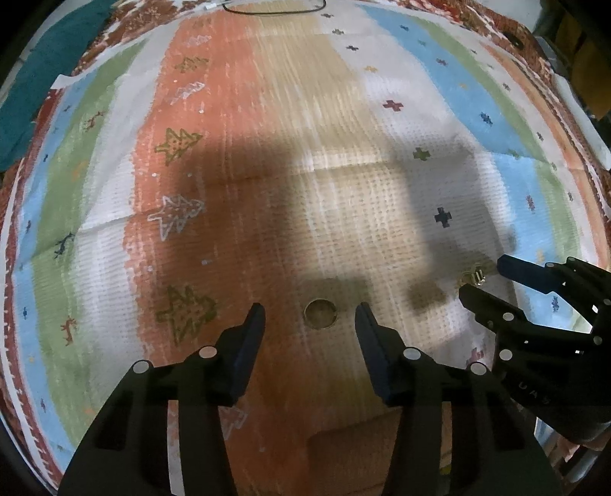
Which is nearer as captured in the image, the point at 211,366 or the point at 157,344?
the point at 211,366

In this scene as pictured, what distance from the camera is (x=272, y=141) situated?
159mm

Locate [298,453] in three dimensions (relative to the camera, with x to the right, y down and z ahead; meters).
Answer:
(-0.007, 0.131, 0.110)

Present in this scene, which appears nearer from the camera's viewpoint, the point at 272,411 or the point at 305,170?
the point at 272,411

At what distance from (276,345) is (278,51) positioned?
0.925ft

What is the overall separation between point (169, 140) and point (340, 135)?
0.458 ft

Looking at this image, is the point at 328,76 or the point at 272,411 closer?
the point at 272,411

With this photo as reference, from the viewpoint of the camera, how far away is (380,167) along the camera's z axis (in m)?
0.16

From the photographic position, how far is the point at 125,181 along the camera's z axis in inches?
5.60

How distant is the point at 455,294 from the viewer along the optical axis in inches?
5.67

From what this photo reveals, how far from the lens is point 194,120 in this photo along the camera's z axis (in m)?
0.16

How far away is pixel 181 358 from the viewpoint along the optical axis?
0.12 m

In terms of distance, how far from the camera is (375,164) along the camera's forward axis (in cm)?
15.9

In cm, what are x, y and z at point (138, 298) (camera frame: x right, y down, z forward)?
(-11.4, 3.1, 12.5)

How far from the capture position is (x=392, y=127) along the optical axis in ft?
0.56

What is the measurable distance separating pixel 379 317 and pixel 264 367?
76 millimetres

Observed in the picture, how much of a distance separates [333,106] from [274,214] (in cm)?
11.0
